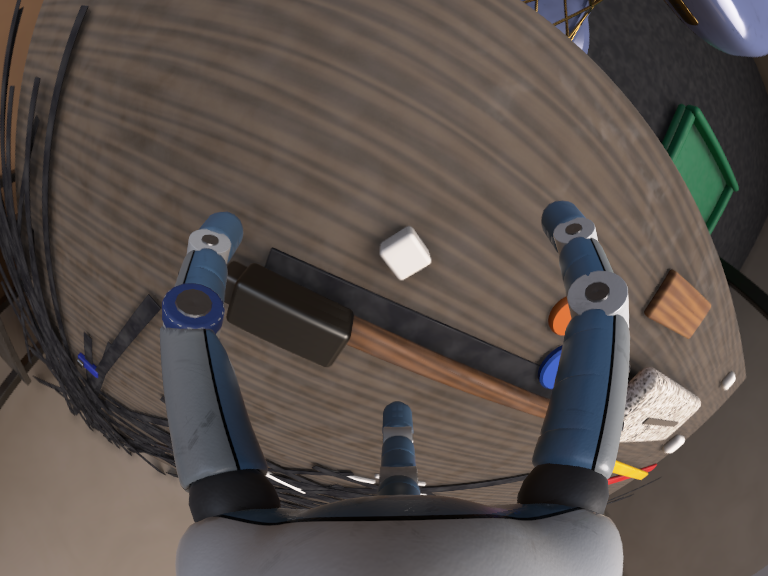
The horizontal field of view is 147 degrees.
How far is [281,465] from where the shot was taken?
1.990ft

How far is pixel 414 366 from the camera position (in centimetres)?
36.0

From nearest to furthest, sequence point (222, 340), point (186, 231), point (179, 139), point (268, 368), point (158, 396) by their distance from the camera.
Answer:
point (179, 139) < point (186, 231) < point (222, 340) < point (268, 368) < point (158, 396)

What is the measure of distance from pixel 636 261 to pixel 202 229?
475 mm

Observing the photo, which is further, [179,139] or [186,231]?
[186,231]

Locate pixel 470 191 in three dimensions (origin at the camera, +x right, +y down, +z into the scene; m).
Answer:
(0.087, -0.097, 0.281)

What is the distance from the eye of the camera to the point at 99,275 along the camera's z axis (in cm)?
33.5

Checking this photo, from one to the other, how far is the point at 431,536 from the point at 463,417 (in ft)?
1.692

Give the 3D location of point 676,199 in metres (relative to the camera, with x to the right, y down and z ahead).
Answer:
(0.408, -0.123, 0.260)

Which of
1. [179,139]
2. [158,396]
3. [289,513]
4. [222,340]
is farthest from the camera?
[158,396]

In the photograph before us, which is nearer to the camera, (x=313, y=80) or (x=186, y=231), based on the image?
(x=313, y=80)

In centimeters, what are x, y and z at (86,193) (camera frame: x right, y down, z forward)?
(-43.2, -13.7, 26.3)

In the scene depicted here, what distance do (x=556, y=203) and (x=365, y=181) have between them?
20.7 centimetres

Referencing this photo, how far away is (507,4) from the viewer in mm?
175

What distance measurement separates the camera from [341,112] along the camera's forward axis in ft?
0.795

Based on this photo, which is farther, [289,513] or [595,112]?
[595,112]

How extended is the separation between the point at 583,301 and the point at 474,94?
249 mm

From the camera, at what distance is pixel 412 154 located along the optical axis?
0.864 ft

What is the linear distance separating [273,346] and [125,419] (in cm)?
71.5

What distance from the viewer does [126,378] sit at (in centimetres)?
47.3

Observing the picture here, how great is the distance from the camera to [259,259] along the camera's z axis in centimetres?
32.3

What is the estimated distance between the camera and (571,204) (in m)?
0.101

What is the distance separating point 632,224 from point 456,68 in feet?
0.951
